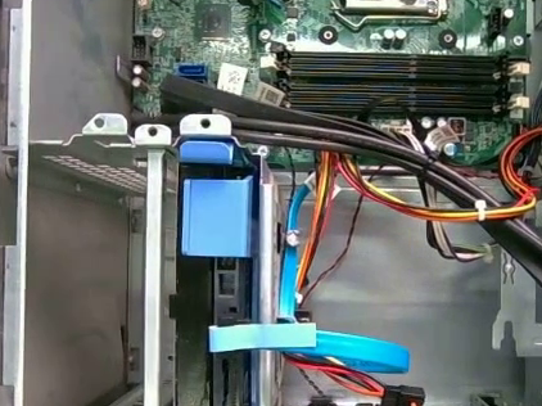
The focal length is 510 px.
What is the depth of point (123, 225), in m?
0.32
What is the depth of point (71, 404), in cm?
23.6
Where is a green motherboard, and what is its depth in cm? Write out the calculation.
Position in the image: (193, 22)
Edges: (136, 27), (525, 27)
Apparent size = 525 - 136 = 389 px
True size: about 24.6 cm
Depth = focal length * true size / apparent size = 510 * 24.6 / 389 = 32.3 cm
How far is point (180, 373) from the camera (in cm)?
17.6
